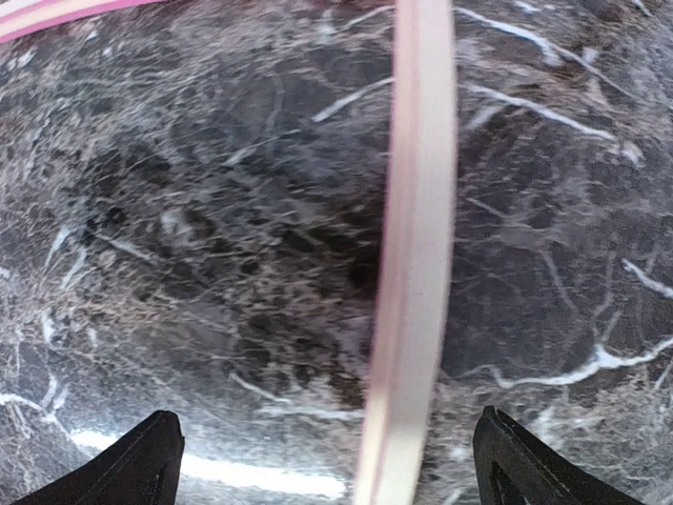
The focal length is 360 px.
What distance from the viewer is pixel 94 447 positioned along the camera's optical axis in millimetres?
133

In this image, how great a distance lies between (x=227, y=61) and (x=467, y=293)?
140 mm

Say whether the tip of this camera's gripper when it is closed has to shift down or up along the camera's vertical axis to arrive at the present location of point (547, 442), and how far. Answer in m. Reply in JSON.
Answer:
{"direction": "down", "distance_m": 0.034}

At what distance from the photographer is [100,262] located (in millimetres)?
137

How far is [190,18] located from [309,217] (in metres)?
0.117

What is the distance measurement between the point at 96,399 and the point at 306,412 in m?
0.099

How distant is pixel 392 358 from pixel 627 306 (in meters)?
0.119

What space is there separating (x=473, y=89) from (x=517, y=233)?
0.063 m

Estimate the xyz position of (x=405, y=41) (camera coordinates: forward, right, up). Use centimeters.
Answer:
(13.7, 3.4, 9.2)

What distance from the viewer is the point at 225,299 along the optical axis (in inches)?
5.30

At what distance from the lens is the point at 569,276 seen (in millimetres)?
131

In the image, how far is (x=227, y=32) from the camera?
0.458 feet

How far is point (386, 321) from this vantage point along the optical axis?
0.132m

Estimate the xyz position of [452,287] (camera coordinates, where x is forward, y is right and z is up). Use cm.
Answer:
(13.2, 4.8, -1.3)

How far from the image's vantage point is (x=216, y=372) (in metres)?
0.133

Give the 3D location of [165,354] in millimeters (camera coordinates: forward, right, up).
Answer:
(134, -66, -41)

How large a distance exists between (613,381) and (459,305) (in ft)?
0.315

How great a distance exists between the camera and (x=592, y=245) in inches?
5.15

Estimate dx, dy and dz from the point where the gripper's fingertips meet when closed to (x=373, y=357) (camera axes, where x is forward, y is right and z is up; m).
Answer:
(0.038, 0.017, 0.013)

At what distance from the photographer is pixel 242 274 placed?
0.135 metres

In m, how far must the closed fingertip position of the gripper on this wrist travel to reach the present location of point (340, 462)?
0.050

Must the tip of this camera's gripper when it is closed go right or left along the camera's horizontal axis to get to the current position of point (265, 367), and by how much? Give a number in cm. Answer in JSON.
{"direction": "left", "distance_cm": 2.4}
